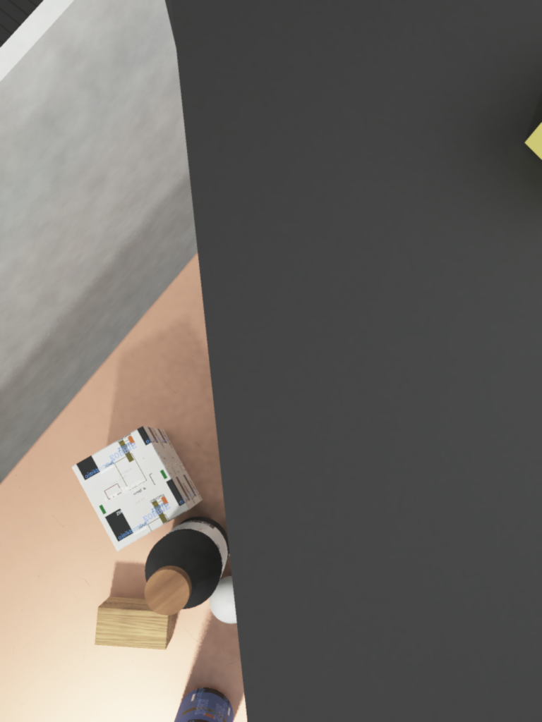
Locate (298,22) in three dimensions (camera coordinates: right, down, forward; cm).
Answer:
(0.8, -9.1, 20.5)

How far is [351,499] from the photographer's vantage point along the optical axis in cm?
19.1

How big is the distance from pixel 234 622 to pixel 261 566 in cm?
54.5

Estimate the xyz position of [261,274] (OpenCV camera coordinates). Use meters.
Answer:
(-0.002, -0.022, 0.197)

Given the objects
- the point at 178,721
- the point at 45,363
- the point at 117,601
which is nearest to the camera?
the point at 178,721

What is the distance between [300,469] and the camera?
0.19 metres

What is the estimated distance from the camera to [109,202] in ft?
3.32

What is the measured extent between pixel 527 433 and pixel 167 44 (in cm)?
77.4

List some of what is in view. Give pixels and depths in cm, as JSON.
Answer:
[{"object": "block", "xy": [132, 625], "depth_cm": 68.2}]

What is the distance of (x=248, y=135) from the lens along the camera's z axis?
0.661ft

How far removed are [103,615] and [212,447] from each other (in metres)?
0.18

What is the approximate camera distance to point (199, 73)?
20.3 centimetres

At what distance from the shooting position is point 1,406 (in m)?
1.21

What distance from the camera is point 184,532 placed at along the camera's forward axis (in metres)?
0.60

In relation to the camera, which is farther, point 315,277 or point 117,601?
point 117,601

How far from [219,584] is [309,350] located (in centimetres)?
55.4

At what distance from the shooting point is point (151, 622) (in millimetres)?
682

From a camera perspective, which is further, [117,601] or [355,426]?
[117,601]
